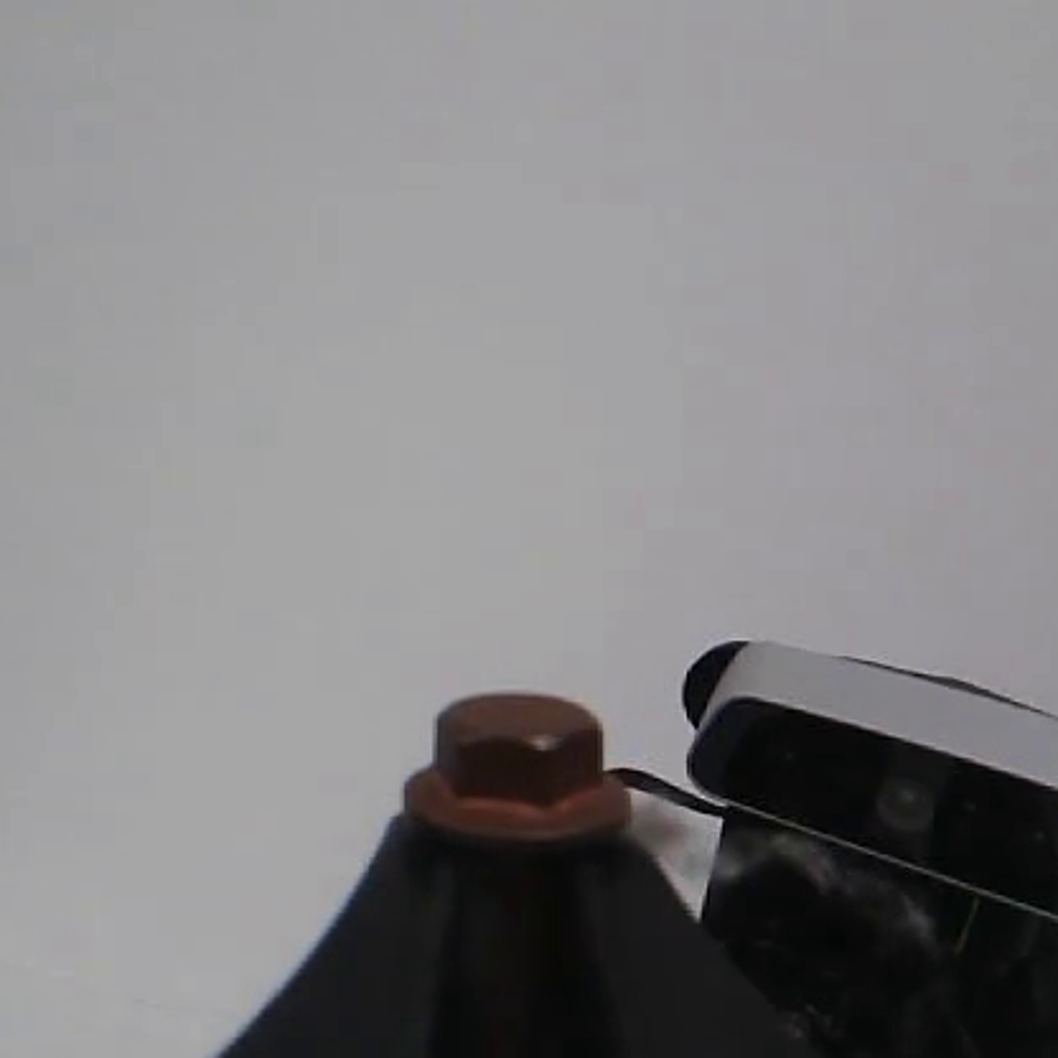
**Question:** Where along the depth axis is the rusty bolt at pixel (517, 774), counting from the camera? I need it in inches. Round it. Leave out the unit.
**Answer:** 4

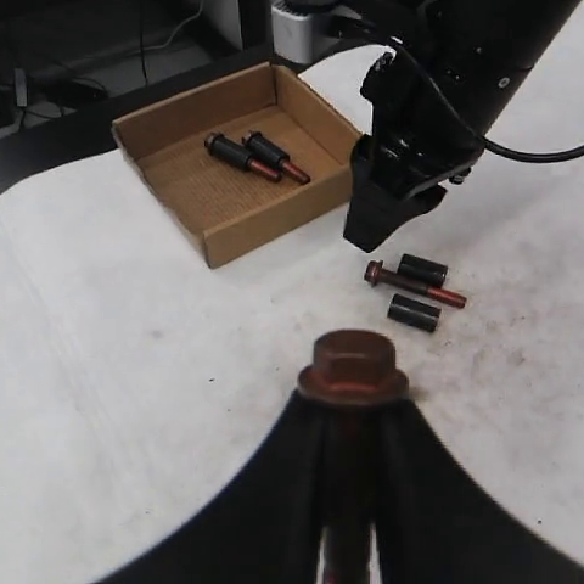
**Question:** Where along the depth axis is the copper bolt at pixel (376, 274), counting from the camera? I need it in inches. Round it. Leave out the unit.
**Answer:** 17

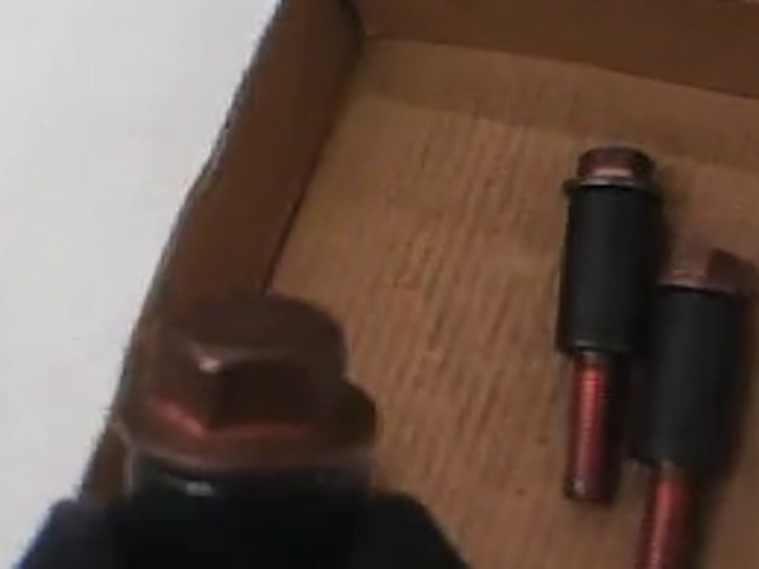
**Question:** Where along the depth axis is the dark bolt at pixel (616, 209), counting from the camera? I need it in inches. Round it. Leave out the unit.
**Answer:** 12

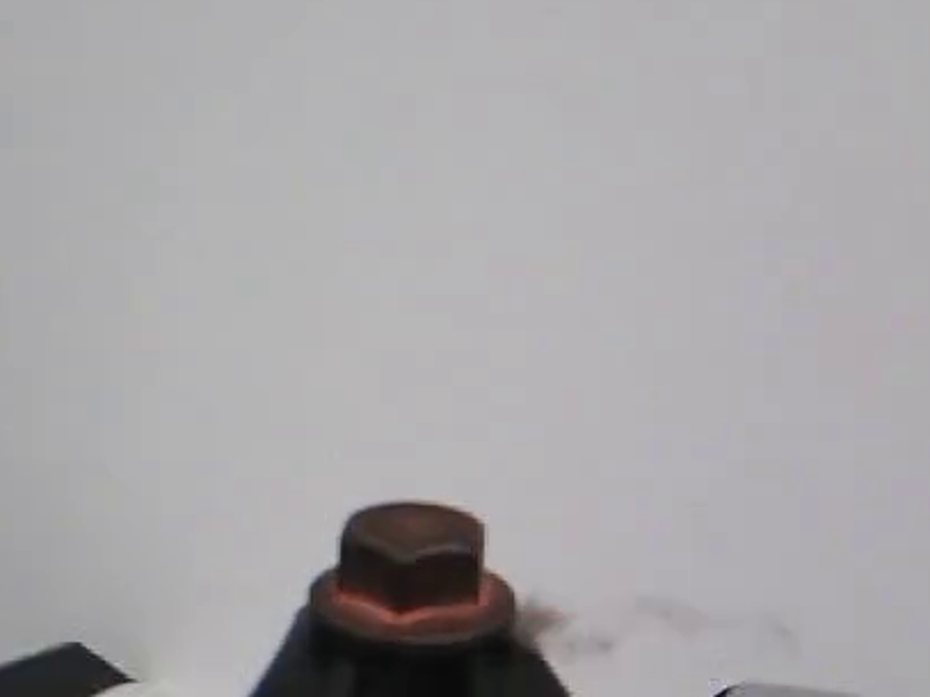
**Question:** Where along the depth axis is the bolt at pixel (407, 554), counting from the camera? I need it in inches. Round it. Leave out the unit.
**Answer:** 4

